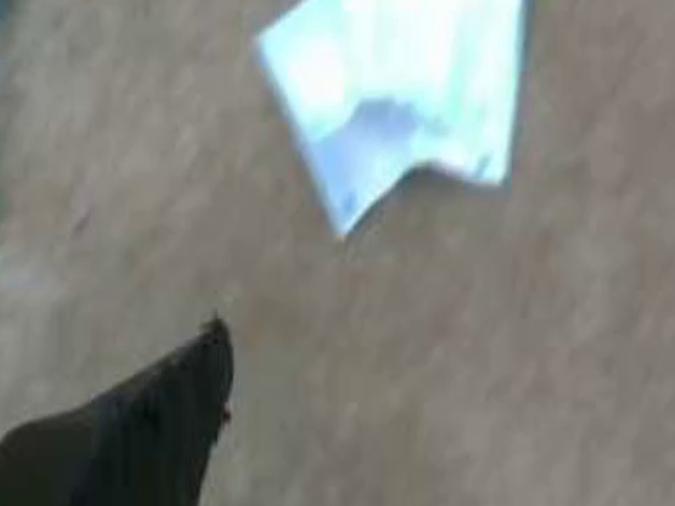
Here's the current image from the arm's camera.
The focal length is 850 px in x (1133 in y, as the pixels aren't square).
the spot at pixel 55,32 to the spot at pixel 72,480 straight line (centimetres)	41.2
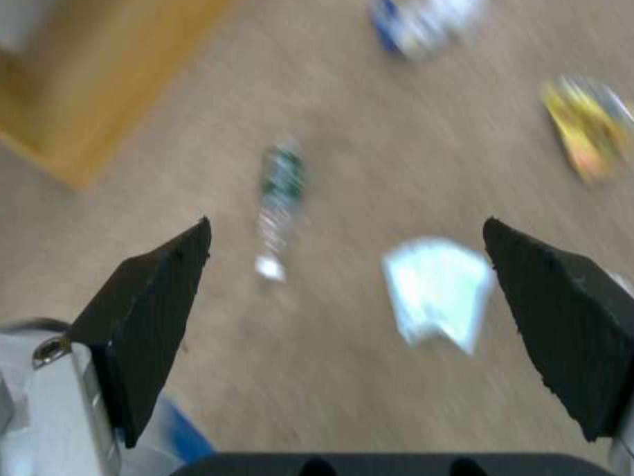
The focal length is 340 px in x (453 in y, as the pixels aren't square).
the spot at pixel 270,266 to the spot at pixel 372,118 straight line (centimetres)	23.2
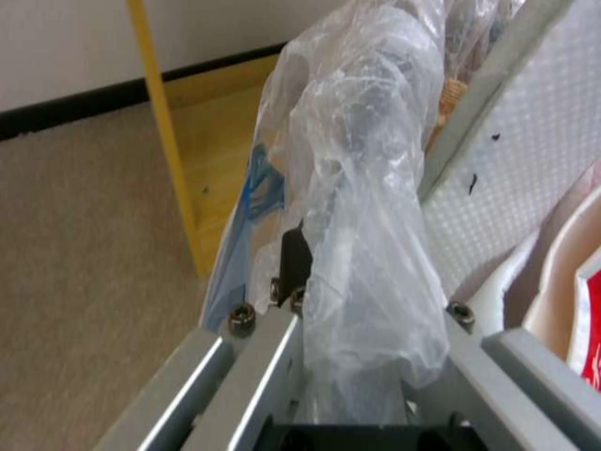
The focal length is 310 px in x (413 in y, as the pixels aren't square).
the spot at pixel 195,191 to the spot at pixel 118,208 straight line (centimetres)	20.0
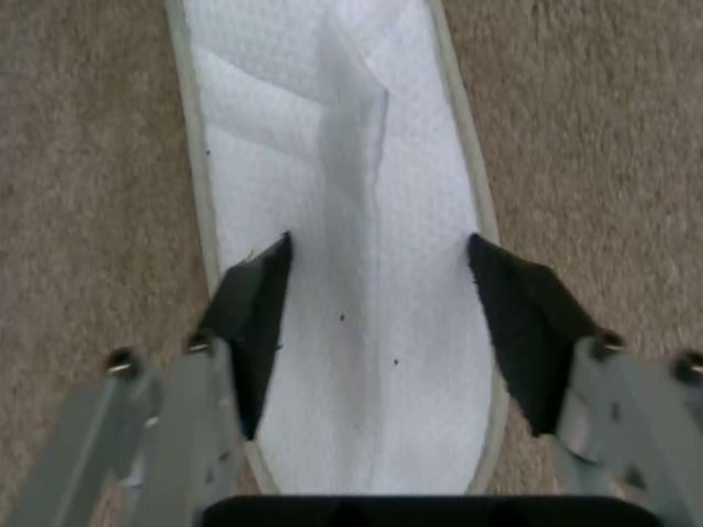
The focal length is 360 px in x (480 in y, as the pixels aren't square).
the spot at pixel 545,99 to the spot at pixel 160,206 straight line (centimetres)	15.5
